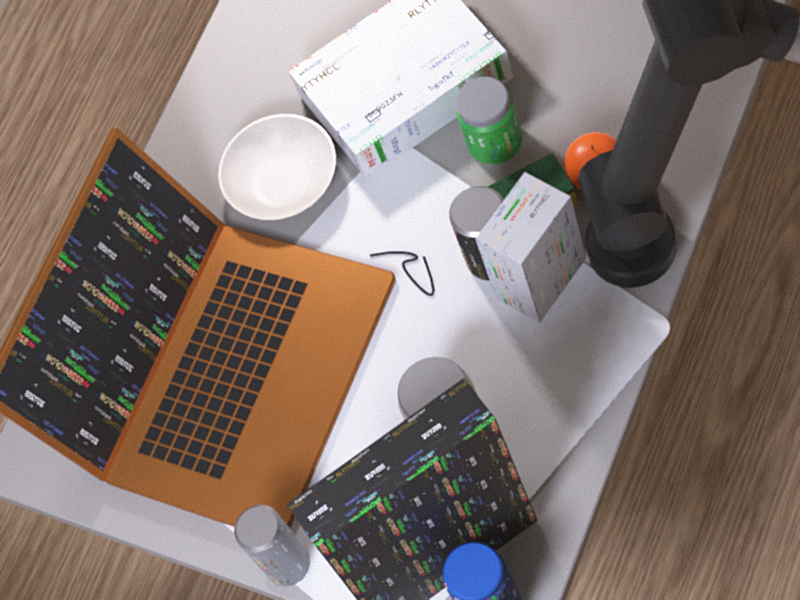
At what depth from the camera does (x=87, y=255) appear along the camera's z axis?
6.910 ft

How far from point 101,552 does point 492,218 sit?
1178mm

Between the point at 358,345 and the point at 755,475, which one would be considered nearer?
the point at 358,345

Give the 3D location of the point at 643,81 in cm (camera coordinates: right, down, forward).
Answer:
(24.6, -22.1, 185.8)

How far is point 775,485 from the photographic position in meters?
2.763

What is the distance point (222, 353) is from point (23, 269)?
1.102m

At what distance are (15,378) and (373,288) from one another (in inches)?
17.21

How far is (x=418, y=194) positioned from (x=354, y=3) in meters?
0.308

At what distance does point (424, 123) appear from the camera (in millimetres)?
2259

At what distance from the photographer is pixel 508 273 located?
2.063 meters

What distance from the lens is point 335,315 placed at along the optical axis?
219.1 centimetres

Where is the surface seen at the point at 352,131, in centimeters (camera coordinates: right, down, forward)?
(-5.8, -20.6, 223.9)

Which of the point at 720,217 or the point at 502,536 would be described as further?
the point at 720,217

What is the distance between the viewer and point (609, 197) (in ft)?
6.614

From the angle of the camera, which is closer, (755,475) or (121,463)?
(121,463)

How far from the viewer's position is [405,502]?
1794 mm

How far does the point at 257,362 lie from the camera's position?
218.4 cm
